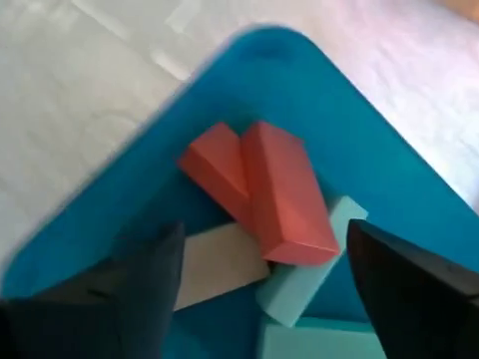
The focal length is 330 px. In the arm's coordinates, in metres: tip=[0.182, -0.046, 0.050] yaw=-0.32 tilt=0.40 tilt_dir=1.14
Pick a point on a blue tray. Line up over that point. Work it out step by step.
Blue tray: pixel (414, 207)
Going straight down, the gripper lands at: (252, 219)
Gap right in the picture ≈ 0.060 m
Gap up in the picture ≈ 0.008 m
Picture right, in the arm's axes = (cos(yaw), sin(yaw)) = (cos(-0.32), sin(-0.32)) = (0.949, -0.315)
Picture up, in the arm's axes = (-sin(yaw), cos(yaw)) = (0.315, 0.949)
Move = gap right × picture right + gap up × picture up = 0.060 × (0.949, -0.315) + 0.008 × (0.315, 0.949) = (0.059, -0.011) m
New position = tip + move = (0.182, -0.046) + (0.059, -0.011) = (0.241, -0.057) m
Length of the move = √(0.059² + (-0.011)²) = 0.060 m
Already lined up (within 0.02 m)? 0.060 ≥ 0.02, so no
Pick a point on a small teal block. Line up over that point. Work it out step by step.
Small teal block: pixel (285, 293)
Going straight down, the gripper lands at: (252, 219)
Gap right in the picture ≈ 0.010 m
Gap up in the picture ≈ -0.027 m
Picture right, in the arm's axes = (cos(yaw), sin(yaw)) = (cos(-0.32), sin(-0.32)) = (0.949, -0.315)
Picture up, in the arm's axes = (-sin(yaw), cos(yaw)) = (0.315, 0.949)
Move = gap right × picture right + gap up × picture up = 0.010 × (0.949, -0.315) + (-0.027) × (0.315, 0.949) = (0.001, -0.029) m
New position = tip + move = (0.182, -0.046) + (0.001, -0.029) = (0.183, -0.075) m
Length of the move = √(0.001² + (-0.029)²) = 0.029 m
Already lined up (within 0.02 m)? 0.029 ≥ 0.02, so no
